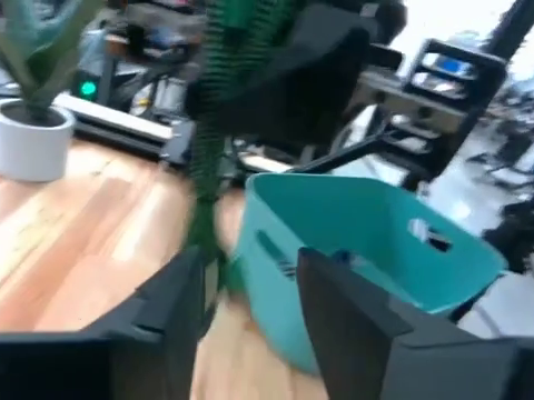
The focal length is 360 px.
<question>To get to the teal plastic tub at pixel (328, 212) in this view, which way must the potted plant at pixel (31, 43) slide, left or right?</question>
<answer>right</answer>
<question>To get to the potted plant at pixel (31, 43), does the teal plastic tub at pixel (328, 212) need to travel up or down in the frame?</question>
<answer>up</answer>
